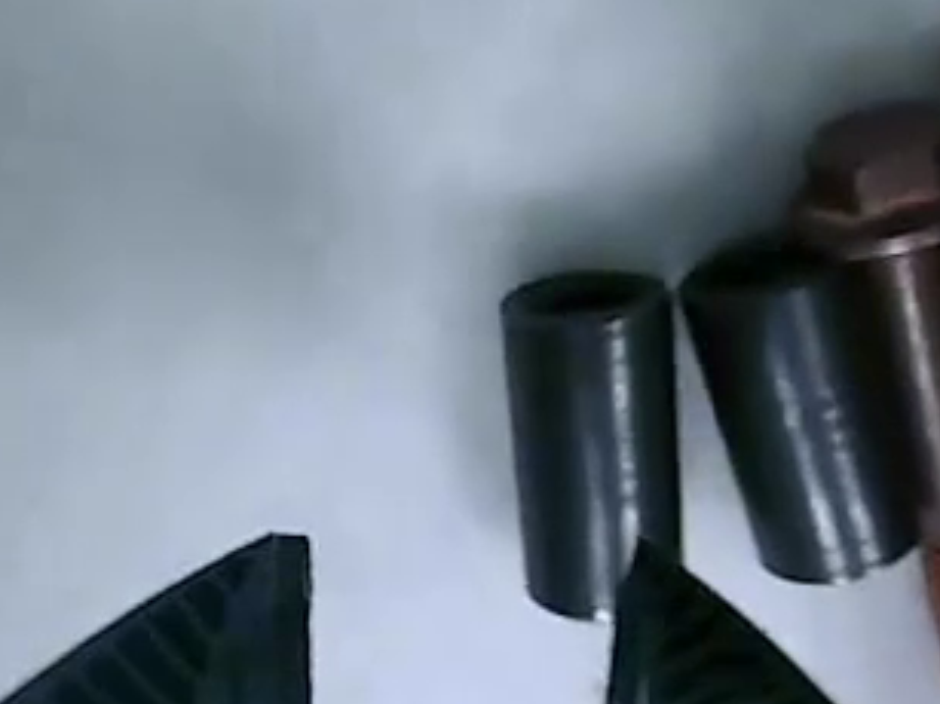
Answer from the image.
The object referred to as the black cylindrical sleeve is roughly 38mm long.
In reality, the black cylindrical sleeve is 18mm wide.
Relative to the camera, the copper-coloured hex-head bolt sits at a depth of 144mm.
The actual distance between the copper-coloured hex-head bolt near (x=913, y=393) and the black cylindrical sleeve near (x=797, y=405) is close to 13mm.
